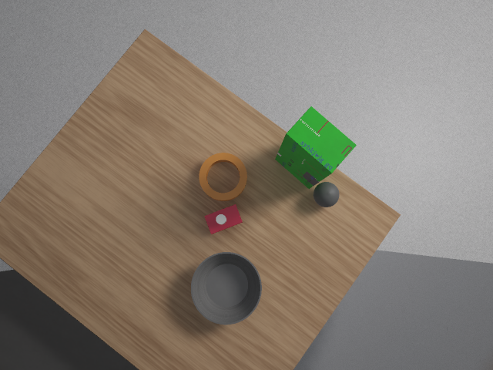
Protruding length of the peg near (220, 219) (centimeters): 2.9
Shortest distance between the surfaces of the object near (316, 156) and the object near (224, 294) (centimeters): 21.2
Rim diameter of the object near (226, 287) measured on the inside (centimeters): 14.4
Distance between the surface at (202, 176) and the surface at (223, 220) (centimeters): 11.4
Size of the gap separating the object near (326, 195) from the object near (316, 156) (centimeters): 0.7
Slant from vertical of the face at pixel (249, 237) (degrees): 90
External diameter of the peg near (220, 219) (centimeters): 2.2
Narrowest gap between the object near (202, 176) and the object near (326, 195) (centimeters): 15.3
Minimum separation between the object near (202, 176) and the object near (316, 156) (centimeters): 7.3
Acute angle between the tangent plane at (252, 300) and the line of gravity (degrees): 30
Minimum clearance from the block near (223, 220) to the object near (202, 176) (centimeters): 1.4
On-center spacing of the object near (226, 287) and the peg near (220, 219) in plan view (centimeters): 14.5
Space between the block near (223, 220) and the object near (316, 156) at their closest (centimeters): 14.0
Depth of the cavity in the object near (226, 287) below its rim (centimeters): 4.4
